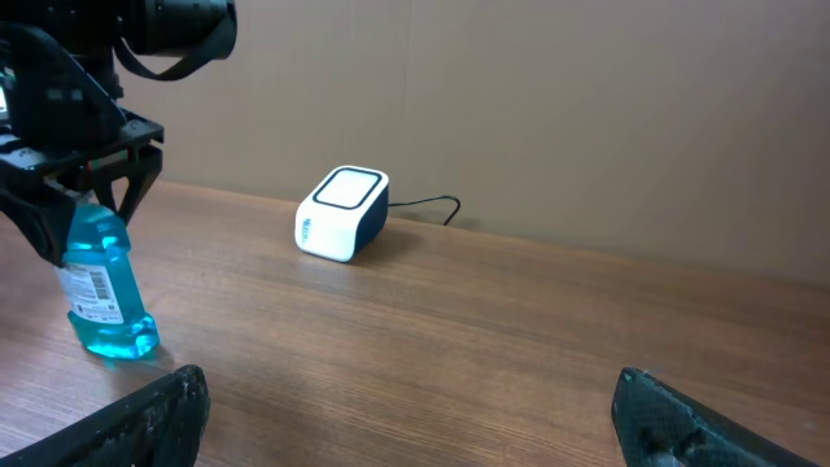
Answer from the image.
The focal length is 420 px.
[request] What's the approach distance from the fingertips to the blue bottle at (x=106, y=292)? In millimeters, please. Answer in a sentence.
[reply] The axial distance from the jaws to the blue bottle at (x=106, y=292) is 205 millimeters.
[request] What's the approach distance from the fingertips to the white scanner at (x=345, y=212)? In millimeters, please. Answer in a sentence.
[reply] The axial distance from the jaws to the white scanner at (x=345, y=212) is 413 millimeters.
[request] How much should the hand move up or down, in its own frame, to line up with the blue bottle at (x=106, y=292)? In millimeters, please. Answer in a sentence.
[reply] The TCP, moving up or down in the tool frame to center on the blue bottle at (x=106, y=292), needs to go 108 millimeters down.
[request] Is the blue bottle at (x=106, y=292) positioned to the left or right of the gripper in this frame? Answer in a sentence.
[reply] Relative to the end effector, the blue bottle at (x=106, y=292) falls on the left.
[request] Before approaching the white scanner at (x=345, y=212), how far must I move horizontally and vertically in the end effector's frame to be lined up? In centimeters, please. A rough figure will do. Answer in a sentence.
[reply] Aligning the claw with the white scanner at (x=345, y=212) in the gripper's own frame takes 8 centimeters left and 12 centimeters down.
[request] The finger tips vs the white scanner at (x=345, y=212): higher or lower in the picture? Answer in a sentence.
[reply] In the picture, the finger tips appear lower than the white scanner at (x=345, y=212).
